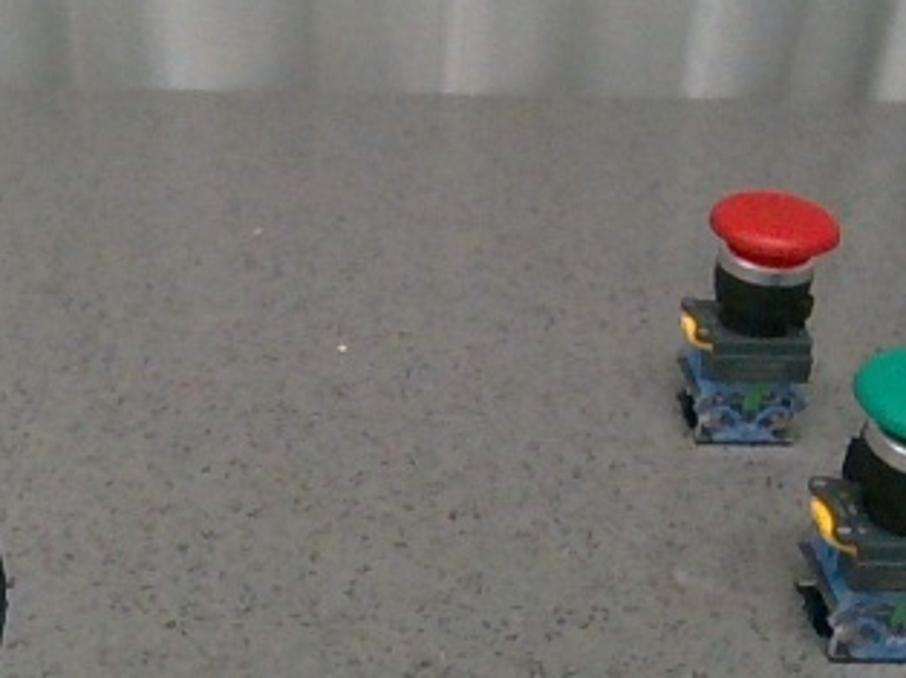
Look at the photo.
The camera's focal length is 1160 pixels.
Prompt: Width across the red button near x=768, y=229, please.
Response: 0.036 m

